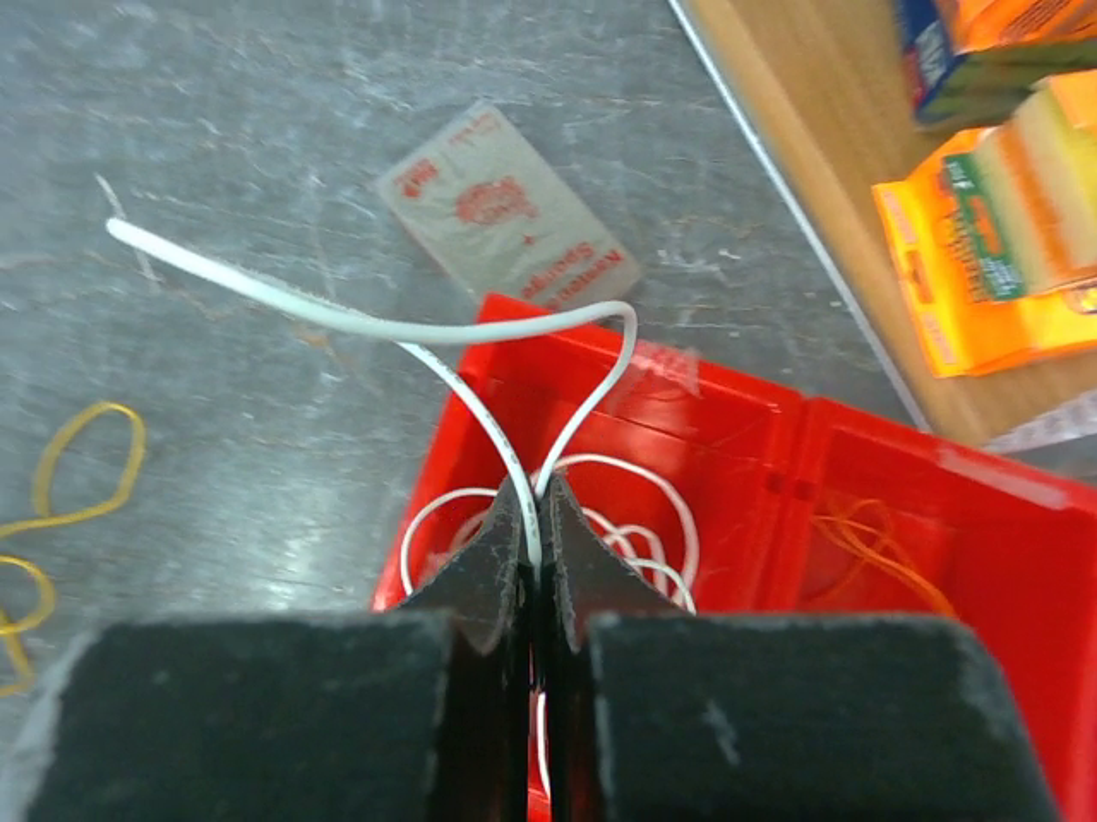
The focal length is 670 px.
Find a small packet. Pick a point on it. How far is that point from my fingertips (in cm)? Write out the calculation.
Where the fingertips would meet: at (535, 494), depth: about 14.9 cm
Small packet: at (473, 196), depth: about 30.0 cm
Forward = object depth - fingertip depth = 30.0 - 14.9 = 15.1 cm
Right of the fingertips: about -3.0 cm
Down from the fingertips: about -11.5 cm
Straight-line distance = sqrt(forward^2 + right^2 + down^2) = sqrt(15.1^2 + (-3.0)^2 + (-11.5)^2) = 19.2 cm
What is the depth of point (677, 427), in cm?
28.6
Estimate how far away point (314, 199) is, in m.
0.324
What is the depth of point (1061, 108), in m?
0.246
